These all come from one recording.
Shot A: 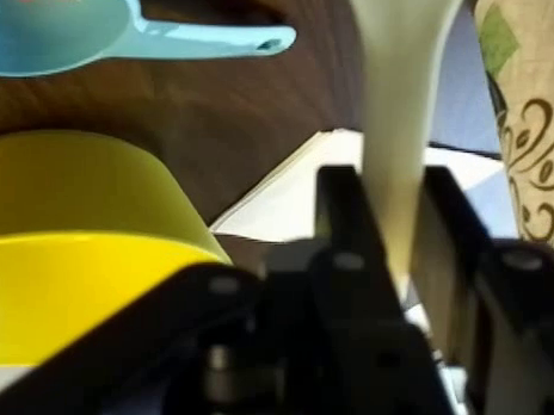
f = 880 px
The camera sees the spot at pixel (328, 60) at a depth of 376 mm.
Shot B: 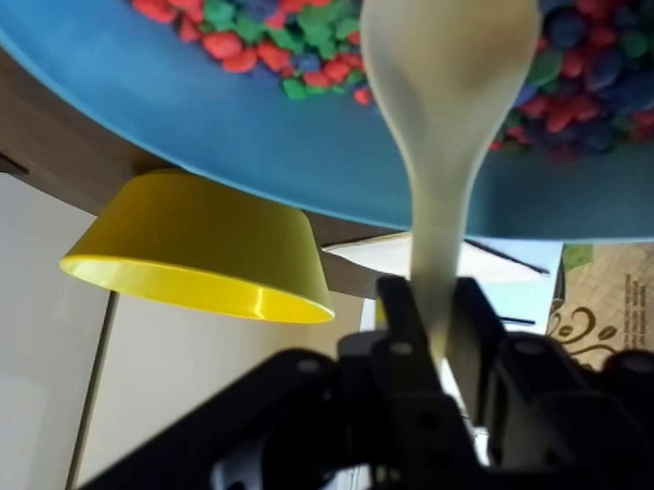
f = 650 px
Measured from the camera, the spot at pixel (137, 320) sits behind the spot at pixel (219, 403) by 1705 mm.
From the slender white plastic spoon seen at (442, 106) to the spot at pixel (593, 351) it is 197 mm.
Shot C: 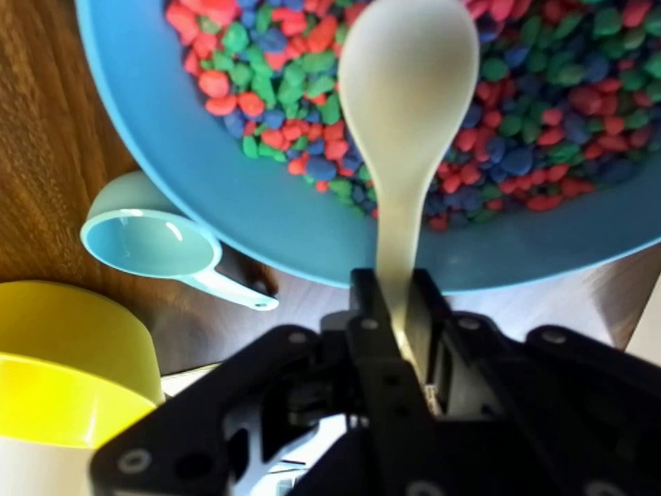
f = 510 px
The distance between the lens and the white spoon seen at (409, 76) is 136 mm.
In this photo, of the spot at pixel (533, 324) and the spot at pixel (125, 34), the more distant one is the spot at pixel (533, 324).
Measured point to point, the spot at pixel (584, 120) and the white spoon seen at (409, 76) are 57 mm apart.
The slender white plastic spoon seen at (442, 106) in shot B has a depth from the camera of 146 mm.
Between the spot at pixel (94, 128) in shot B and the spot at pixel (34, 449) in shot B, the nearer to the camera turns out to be the spot at pixel (94, 128) in shot B.
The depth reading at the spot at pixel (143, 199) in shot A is 370 mm.
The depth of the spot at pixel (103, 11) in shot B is 137 mm.
